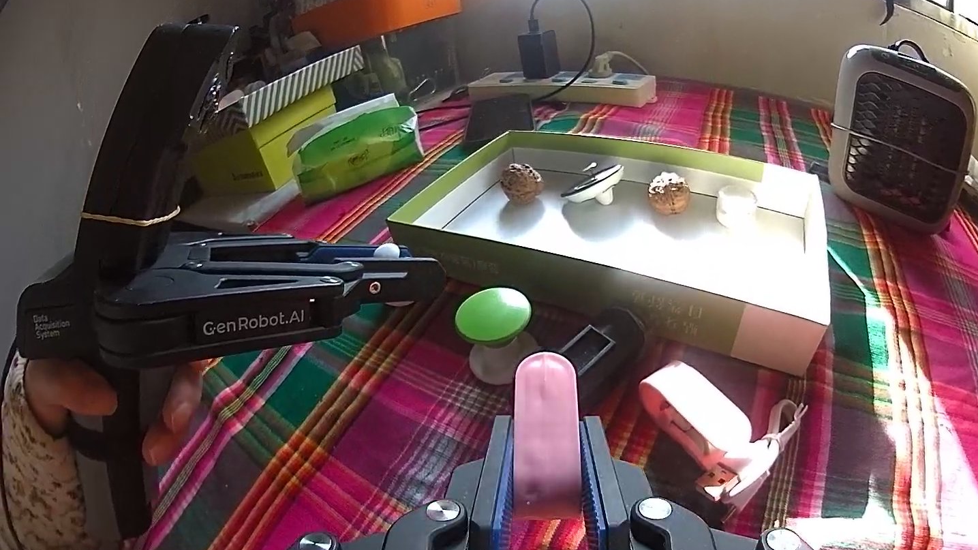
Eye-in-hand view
Q: From this photo, how wide is the green round lid (centimeters)? Roughly is fine. Leave out the unit.
A: 3
Q: Give the depth of the green round lid relative to the camera. (in centimeters) Roughly is fine. Leave out the unit.
A: 18
Q: From where this photo was taken, how far away is the box located at <554, 255> (centimeters)? Roughly is fine. Leave out the unit.
A: 19
